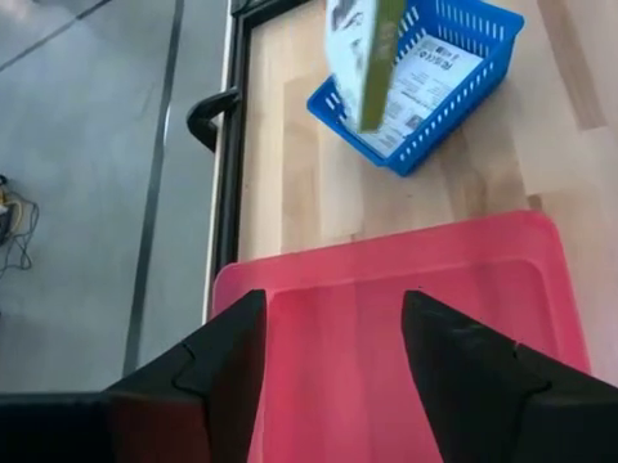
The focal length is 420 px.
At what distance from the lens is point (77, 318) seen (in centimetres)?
187.8

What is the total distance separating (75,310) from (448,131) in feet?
6.599

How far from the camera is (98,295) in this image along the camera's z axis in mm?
1859

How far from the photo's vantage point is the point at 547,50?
0.353 meters

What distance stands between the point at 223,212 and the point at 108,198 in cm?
187.5

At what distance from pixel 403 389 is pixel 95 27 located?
3.308 metres

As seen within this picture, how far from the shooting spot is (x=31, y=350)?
1951 millimetres

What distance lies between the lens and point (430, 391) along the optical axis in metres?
0.090

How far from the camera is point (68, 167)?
7.747 ft

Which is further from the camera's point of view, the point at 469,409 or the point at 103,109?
the point at 103,109

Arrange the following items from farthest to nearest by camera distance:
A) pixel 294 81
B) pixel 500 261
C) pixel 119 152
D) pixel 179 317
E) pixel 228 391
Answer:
pixel 119 152
pixel 179 317
pixel 294 81
pixel 500 261
pixel 228 391

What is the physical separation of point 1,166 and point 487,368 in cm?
345.8

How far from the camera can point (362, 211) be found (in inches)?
15.11

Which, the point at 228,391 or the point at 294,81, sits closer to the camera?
the point at 228,391

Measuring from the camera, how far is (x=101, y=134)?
2318mm

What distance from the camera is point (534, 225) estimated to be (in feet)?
0.874

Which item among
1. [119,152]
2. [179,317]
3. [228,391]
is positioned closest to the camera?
[228,391]

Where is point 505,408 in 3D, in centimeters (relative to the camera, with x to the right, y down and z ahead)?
(3.0, 2.7, 6.4)

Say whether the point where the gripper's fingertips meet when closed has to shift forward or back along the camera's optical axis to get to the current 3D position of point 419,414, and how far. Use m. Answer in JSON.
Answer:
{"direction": "forward", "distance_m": 0.194}

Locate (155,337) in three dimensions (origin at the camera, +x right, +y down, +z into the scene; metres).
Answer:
(-0.606, 0.418, 1.616)

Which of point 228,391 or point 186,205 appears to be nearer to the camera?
point 228,391

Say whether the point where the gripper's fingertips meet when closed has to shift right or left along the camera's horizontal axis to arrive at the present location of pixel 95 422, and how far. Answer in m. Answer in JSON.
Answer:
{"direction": "left", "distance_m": 0.025}

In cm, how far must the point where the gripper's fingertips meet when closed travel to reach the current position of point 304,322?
27.0

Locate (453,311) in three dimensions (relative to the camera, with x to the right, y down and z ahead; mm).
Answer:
(32, 18, 92)

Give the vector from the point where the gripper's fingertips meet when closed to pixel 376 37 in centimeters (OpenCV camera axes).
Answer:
(2.6, -11.6, 9.7)

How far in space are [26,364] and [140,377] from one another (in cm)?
237.6

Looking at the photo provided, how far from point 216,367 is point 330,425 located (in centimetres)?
29.9
